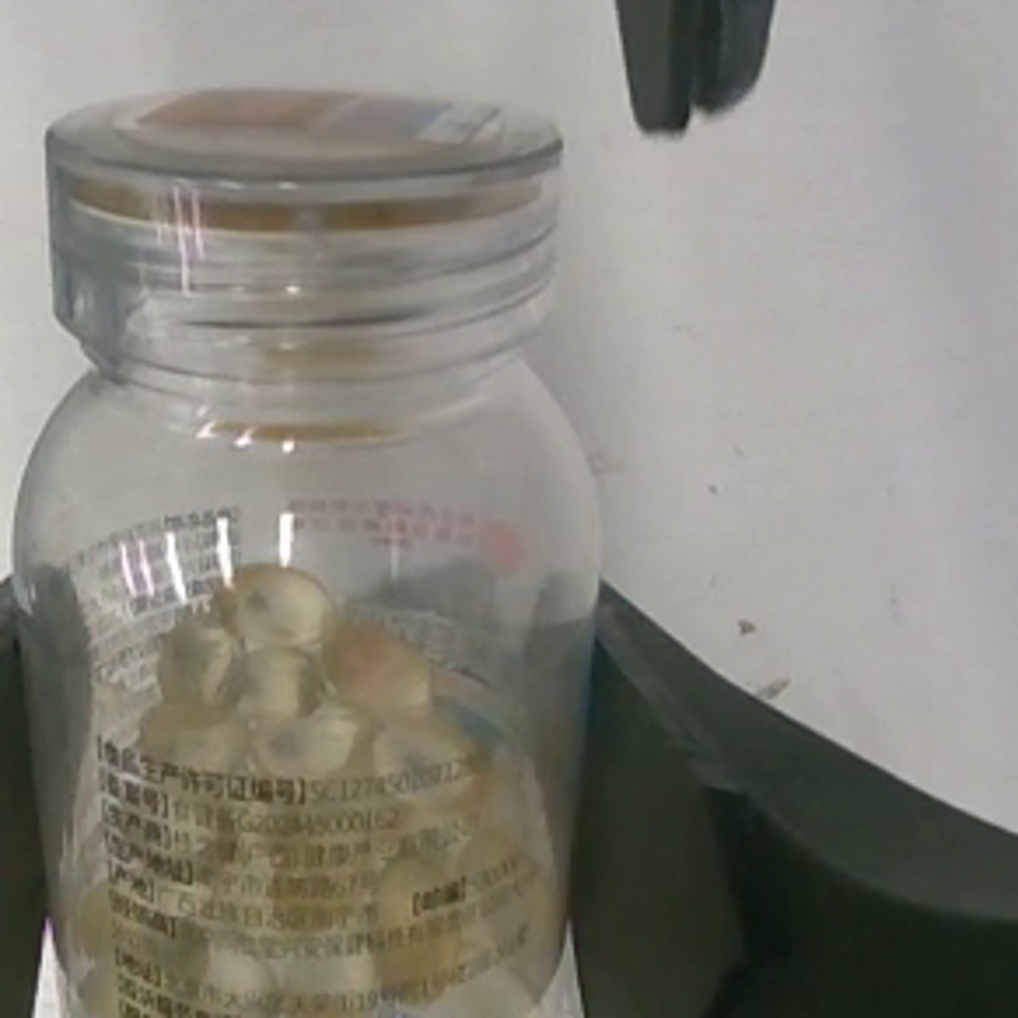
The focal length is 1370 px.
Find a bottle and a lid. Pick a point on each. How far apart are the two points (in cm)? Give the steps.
Bottle: at (309, 550), depth ≈ 10.0 cm
Lid: at (239, 236), depth ≈ 9.1 cm
Gap across the image ≈ 2.2 cm
Depth gap = 10.0 - 9.1 = 0.9 cm
Distance = √(gap across the image² + depth gap²) = √(2.2² + 0.9²) = 2.4 cm
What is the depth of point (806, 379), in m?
0.348
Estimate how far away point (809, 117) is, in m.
0.368
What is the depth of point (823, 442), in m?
0.343
